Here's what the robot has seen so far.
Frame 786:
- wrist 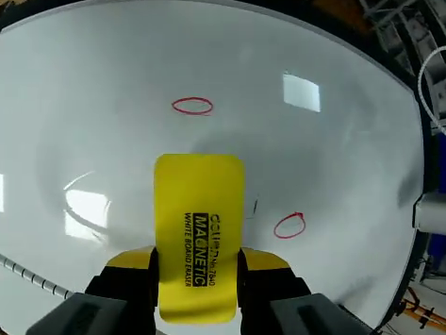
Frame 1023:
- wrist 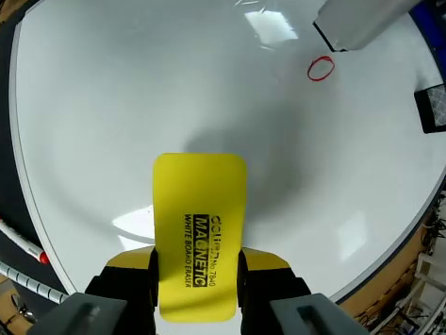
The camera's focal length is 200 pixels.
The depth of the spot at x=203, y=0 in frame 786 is 176 millimeters.
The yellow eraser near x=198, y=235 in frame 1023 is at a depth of 95 millimeters.
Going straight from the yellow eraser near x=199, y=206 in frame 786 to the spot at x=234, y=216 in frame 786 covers 18 millimeters.
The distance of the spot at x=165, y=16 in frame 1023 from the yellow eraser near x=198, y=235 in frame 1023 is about 205 millimeters.
